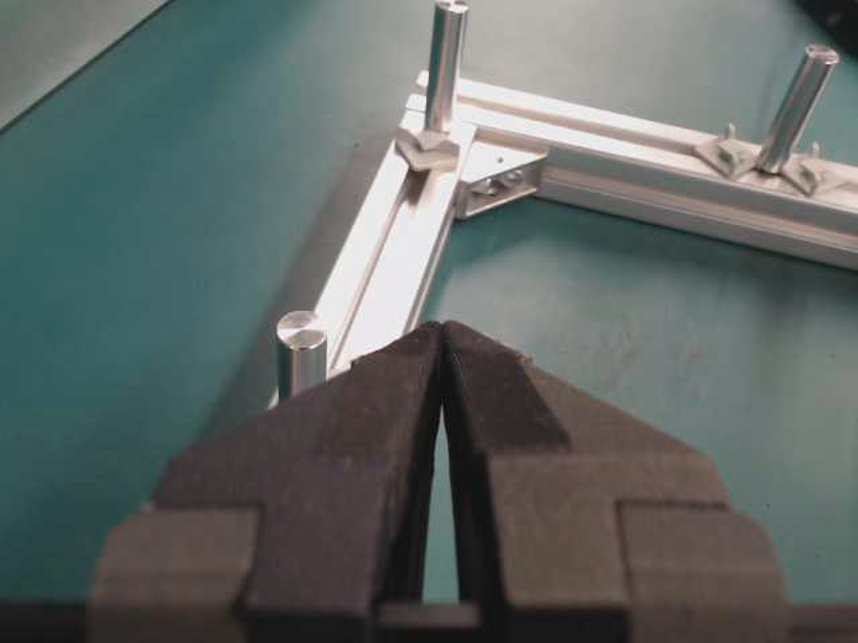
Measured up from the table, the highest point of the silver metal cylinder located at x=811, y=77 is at 8.1 cm.
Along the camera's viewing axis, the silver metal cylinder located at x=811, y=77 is 32.0 cm out.
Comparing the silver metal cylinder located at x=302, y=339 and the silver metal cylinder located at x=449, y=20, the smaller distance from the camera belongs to the silver metal cylinder located at x=302, y=339.
